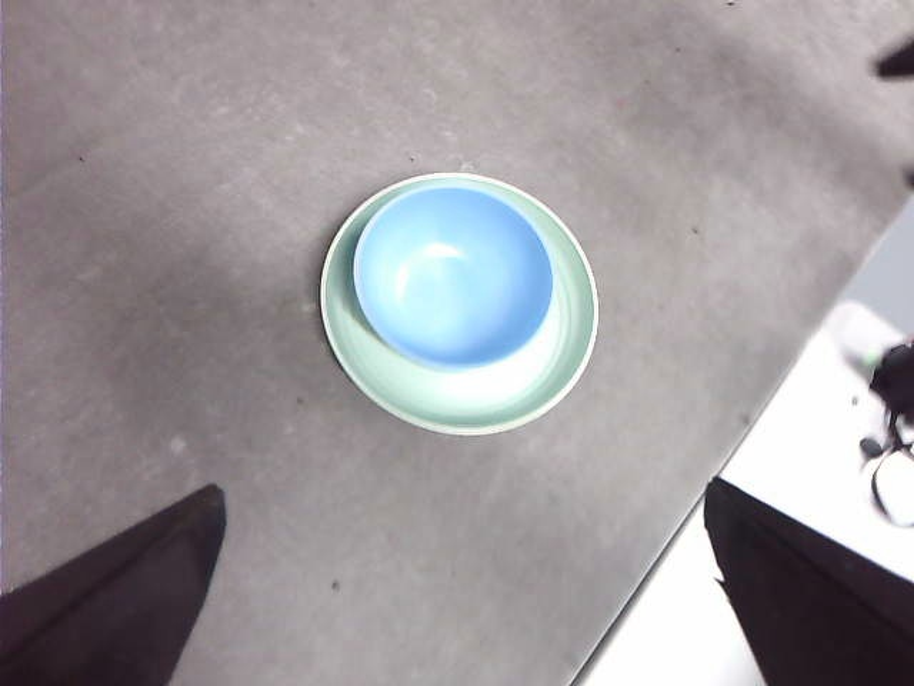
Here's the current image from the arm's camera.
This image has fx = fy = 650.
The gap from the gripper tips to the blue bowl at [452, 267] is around 0.377 meters.
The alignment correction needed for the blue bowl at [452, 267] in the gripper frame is 0.013 meters left and 0.046 meters down.
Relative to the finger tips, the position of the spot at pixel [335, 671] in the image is lower.
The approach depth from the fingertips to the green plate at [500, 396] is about 0.320 meters.
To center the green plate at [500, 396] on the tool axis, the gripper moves 0.023 meters right and 0.129 meters down.
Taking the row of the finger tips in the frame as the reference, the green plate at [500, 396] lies above it.
